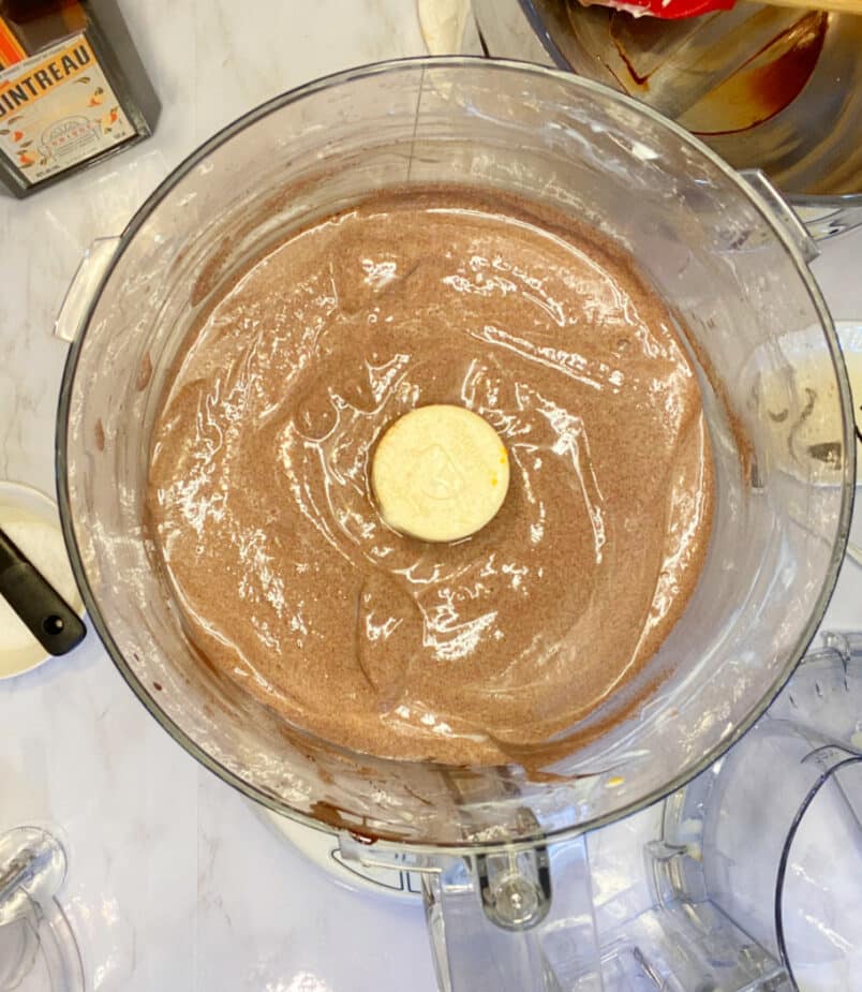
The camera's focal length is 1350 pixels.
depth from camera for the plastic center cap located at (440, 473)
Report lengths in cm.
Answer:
39.6 cm
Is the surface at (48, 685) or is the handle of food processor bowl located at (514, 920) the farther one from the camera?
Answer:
the surface at (48, 685)
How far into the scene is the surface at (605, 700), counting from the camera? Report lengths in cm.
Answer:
41.7 cm
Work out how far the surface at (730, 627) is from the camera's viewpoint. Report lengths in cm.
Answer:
41.9 cm
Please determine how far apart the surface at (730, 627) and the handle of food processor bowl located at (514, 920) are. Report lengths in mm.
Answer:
113 mm
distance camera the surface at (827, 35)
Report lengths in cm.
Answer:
45.8 cm
